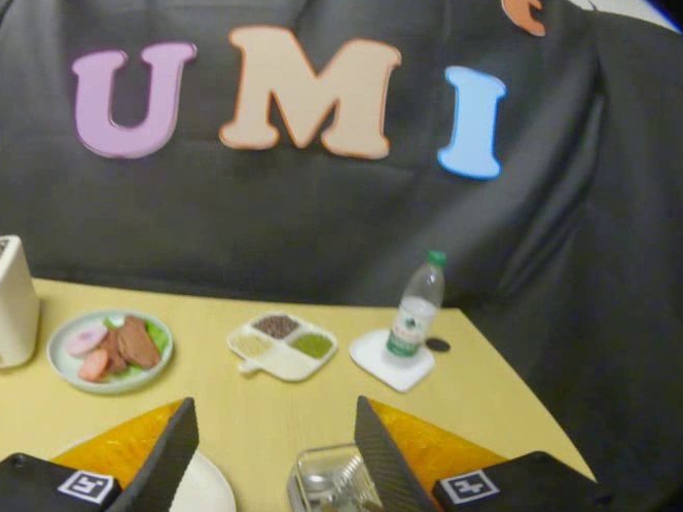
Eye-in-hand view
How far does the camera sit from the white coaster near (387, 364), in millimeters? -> Close to 552 millimeters.
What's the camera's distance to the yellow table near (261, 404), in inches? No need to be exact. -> That's 16 inches.
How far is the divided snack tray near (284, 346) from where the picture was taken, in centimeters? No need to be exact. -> Roughly 55 centimeters.
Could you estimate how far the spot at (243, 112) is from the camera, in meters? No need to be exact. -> The depth is 0.61 meters.
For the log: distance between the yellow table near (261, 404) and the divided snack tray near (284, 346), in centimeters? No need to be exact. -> Around 15 centimeters, point to point.
